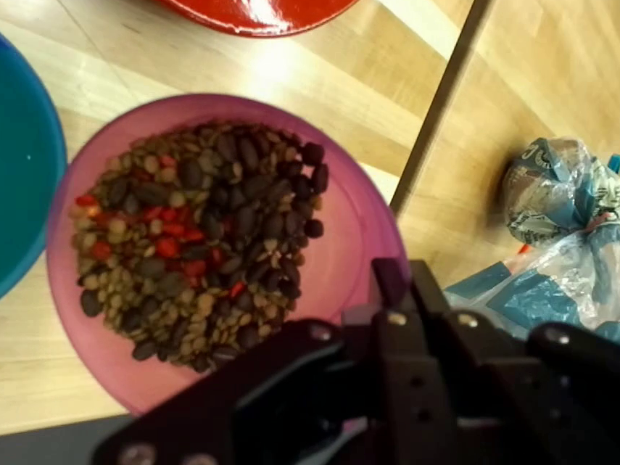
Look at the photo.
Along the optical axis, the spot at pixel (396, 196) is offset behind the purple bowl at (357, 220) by twenty-nine centimetres.
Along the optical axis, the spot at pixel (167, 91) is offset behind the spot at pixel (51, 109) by nine centimetres.
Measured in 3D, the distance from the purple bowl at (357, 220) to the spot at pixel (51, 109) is eleven centimetres.
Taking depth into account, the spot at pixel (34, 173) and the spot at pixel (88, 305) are six centimetres apart.
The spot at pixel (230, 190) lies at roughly eighteen centimetres from the camera.
